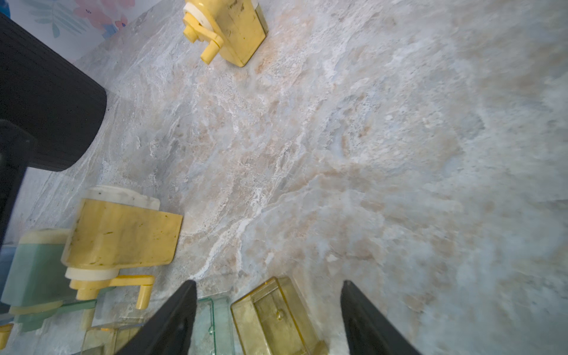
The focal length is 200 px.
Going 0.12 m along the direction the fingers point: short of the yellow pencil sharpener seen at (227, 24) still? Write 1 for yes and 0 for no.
1
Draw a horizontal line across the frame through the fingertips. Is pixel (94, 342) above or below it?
below
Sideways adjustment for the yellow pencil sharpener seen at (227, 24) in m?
0.050 left
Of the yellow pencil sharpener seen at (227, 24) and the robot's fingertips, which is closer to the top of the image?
the yellow pencil sharpener seen at (227, 24)
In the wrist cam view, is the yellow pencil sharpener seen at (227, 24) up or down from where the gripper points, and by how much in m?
0.131 up
